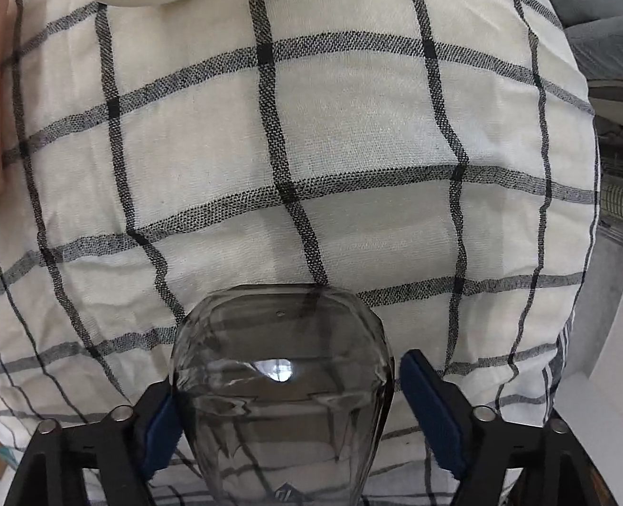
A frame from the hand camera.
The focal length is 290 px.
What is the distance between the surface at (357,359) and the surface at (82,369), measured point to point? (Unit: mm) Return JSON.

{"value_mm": 130}

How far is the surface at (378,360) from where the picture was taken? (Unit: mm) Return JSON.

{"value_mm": 82}

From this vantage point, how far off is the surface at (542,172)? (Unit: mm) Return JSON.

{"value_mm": 90}

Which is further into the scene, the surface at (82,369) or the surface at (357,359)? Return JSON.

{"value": "surface at (82,369)"}

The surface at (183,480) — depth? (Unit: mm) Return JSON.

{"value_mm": 141}

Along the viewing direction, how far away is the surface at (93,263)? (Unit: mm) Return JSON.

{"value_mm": 87}

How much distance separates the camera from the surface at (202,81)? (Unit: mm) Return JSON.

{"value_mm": 73}

